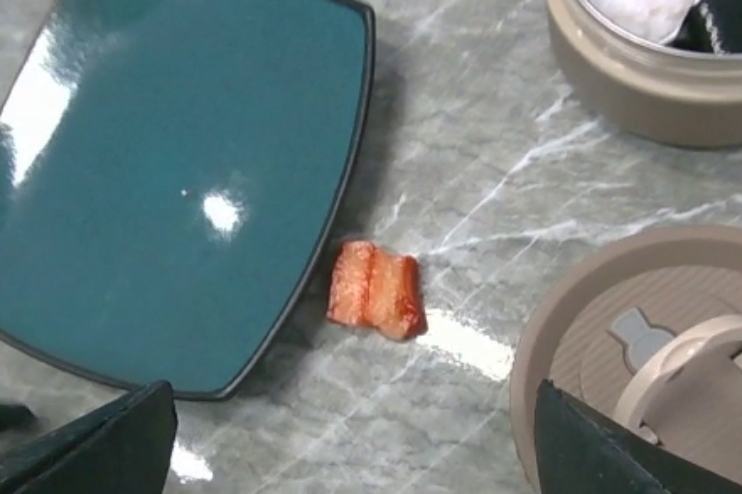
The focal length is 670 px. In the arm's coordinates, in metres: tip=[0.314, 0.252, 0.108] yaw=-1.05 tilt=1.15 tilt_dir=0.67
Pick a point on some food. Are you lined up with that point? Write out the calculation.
Food: at (373, 280)
Where the gripper would land, going straight down: (445, 435)
Error right in the image ≈ -0.024 m
Error up in the image ≈ 0.057 m
Image right, in the arm's axes = (cos(yaw), sin(yaw)) = (cos(-1.05), sin(-1.05)) = (0.498, -0.867)
Image up, in the arm's axes = (-sin(yaw), cos(yaw)) = (0.867, 0.498)
Move = error right × image right + error up × image up = -0.024 × (0.498, -0.867) + 0.057 × (0.867, 0.498) = (0.037, 0.049) m
Target = tip + move = (0.314, 0.252) + (0.037, 0.049) = (0.351, 0.301) m
Distance to move = √(0.037² + 0.049²) = 0.061 m
Lined up (within 0.02 m)? 0.061 ≥ 0.02, so no
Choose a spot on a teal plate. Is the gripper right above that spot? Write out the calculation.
Teal plate: at (161, 179)
Where the gripper would land, going straight down: (445, 435)
Error right in the image ≈ -0.120 m
Error up in the image ≈ 0.112 m
Image right, in the arm's axes = (cos(yaw), sin(yaw)) = (cos(-1.05), sin(-1.05)) = (0.498, -0.867)
Image up, in the arm's axes = (-sin(yaw), cos(yaw)) = (0.867, 0.498)
Move = error right × image right + error up × image up = -0.120 × (0.498, -0.867) + 0.112 × (0.867, 0.498) = (0.037, 0.160) m
Target = tip + move = (0.314, 0.252) + (0.037, 0.160) = (0.351, 0.412) m
Distance to move = √(0.037² + 0.160²) = 0.164 m
Lined up (within 0.02 m)? 0.164 ≥ 0.02, so no
